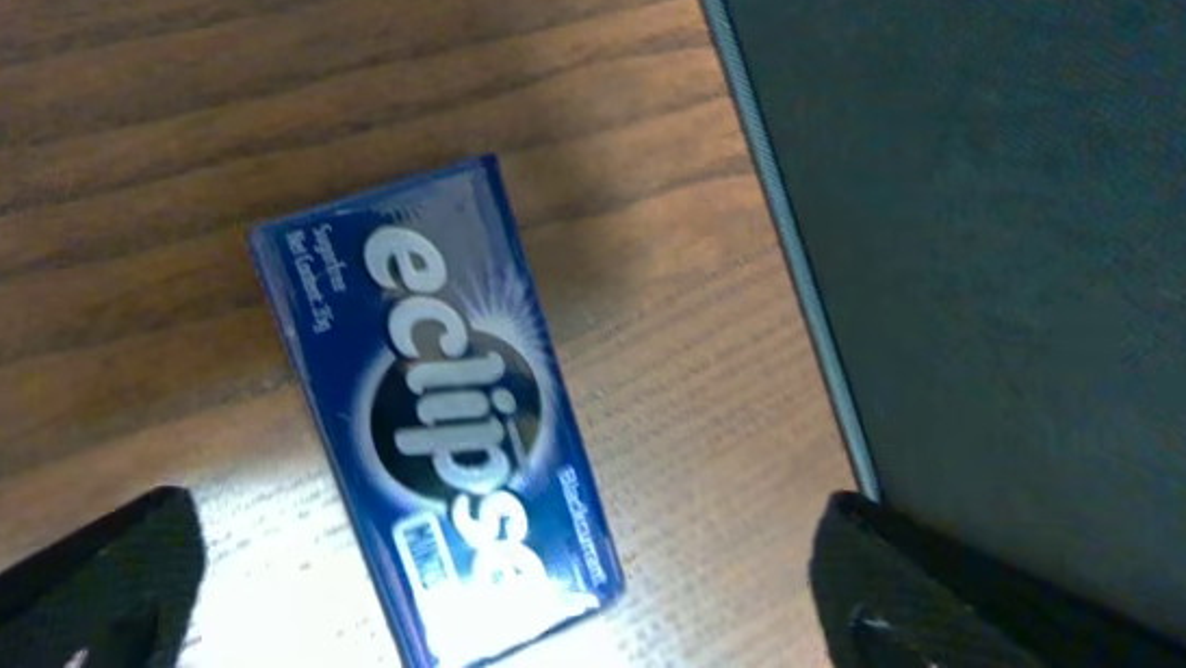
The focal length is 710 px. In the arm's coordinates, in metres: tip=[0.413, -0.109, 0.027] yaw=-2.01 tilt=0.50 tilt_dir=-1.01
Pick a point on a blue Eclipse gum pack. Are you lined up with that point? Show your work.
Blue Eclipse gum pack: pixel (434, 397)
Where the gripper would land: (471, 496)
Offset right in the image ~ -0.006 m
Offset up in the image ~ 0.015 m
Image right, in the arm's axes = (cos(yaw), sin(yaw)) = (cos(-2.01), sin(-2.01)) = (-0.425, -0.905)
Image up, in the arm's axes = (-sin(yaw), cos(yaw)) = (0.905, -0.425)
Move = offset right * image right + offset up * image up = -0.006 * (-0.425, -0.905) + 0.015 * (0.905, -0.425) = (0.016, -0.001) m
Goal = tip + move = (0.413, -0.109) + (0.016, -0.001) = (0.429, -0.110) m
Length of the move = sqrt(0.016**2 + (-0.001)**2) = 0.016 m
Lined up (within 0.02 m)? 0.016 < 0.02, so yes
